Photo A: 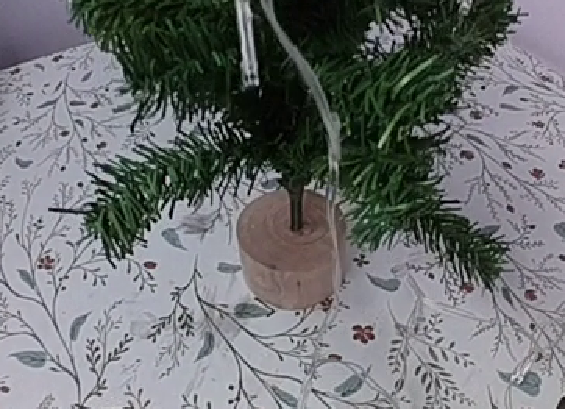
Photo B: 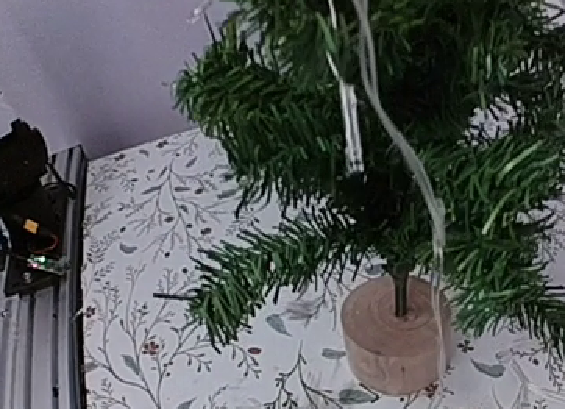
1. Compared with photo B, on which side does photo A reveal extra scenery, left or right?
right
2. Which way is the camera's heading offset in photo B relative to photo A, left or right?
left
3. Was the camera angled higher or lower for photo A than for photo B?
lower
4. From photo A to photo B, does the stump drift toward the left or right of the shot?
right
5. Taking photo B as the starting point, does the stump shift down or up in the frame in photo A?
up
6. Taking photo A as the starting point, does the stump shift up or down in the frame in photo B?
down
